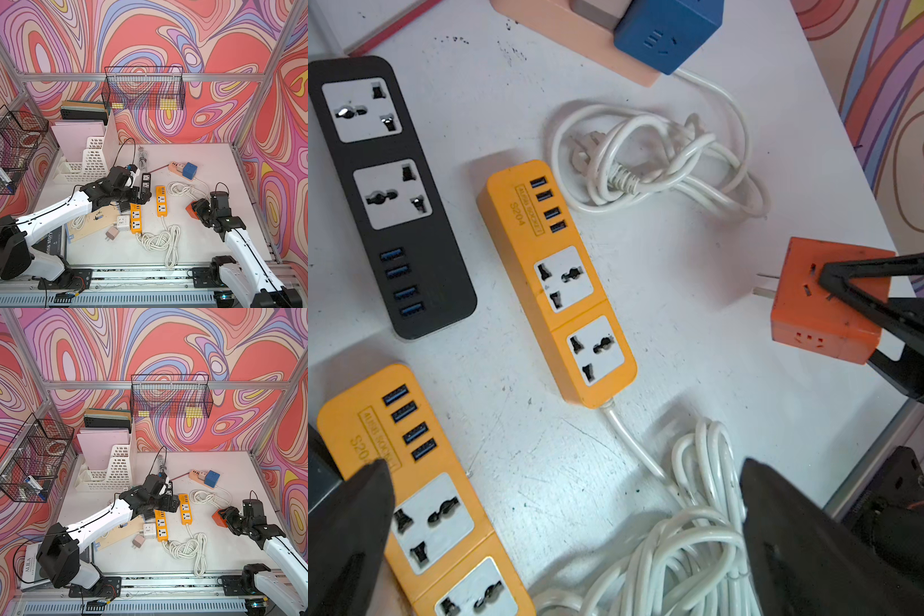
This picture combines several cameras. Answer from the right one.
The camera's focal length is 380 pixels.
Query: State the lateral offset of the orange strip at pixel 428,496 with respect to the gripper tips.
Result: 7.0 centimeters left.
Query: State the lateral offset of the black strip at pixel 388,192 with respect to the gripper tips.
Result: 10.1 centimeters left.
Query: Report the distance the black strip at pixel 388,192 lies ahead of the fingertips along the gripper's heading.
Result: 15.4 centimeters.
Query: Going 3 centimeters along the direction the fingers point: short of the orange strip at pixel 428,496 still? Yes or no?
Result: Yes.
